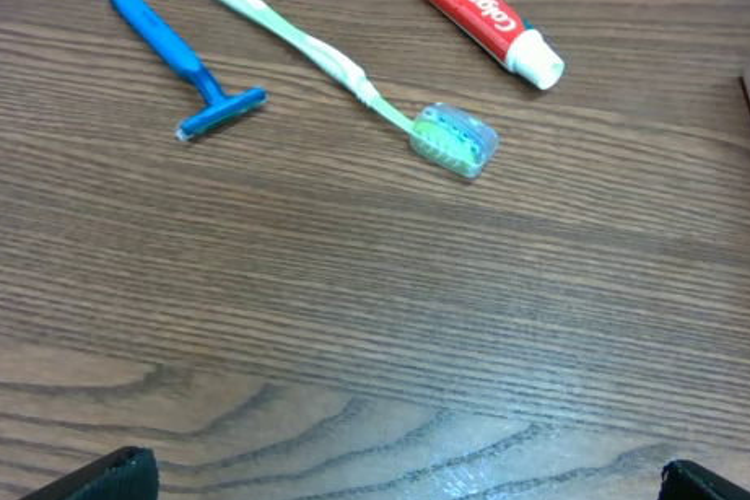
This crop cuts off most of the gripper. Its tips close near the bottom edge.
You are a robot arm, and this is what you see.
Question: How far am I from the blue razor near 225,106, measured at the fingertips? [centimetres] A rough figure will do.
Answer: About 19 centimetres.

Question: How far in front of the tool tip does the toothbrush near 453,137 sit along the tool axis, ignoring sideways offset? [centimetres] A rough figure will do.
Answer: 16 centimetres ahead.

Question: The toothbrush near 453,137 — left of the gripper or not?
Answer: no

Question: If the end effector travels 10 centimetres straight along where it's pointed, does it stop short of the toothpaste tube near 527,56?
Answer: yes

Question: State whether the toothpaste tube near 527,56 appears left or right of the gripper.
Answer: The answer is right.

